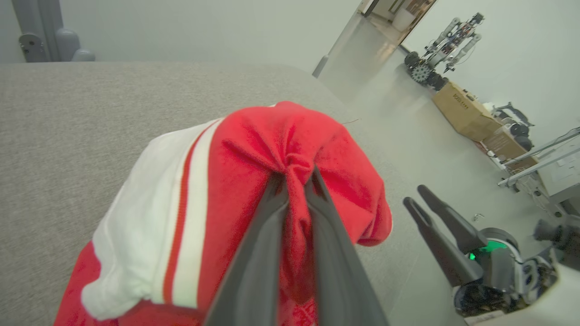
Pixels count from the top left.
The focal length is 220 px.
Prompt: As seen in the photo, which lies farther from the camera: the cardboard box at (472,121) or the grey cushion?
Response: The cardboard box.

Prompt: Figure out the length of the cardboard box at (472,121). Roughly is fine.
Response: Somewhere around 65 cm.

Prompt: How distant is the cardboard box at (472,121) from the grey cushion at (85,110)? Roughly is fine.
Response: Estimated: 258 cm.

